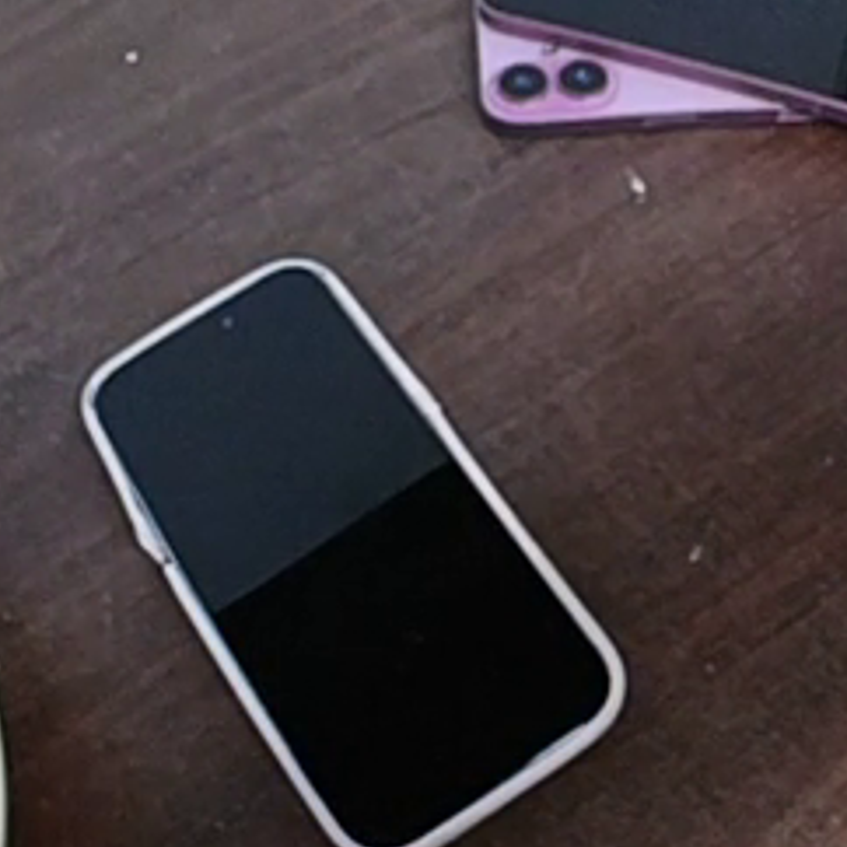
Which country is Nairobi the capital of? Kenya
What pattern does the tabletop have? It has a dark brown wood-grain pattern with a few small pale specks.
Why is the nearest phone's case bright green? The nearest phone's case is white, not green.
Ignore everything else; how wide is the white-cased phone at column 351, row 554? Somewhere near 0.077 metres.
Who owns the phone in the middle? Can't tell from the photo.
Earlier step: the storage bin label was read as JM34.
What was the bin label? The bin label was JM34.
